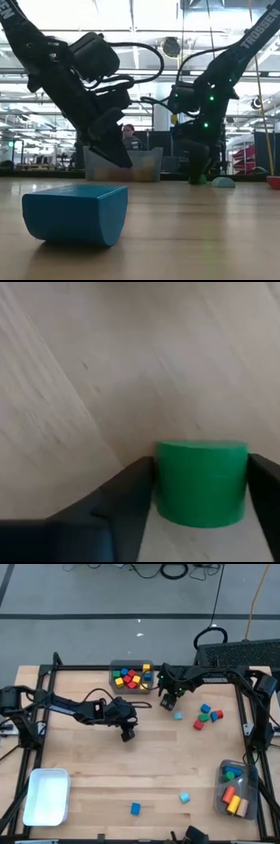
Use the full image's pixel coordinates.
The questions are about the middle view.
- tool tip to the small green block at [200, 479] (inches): 0.8
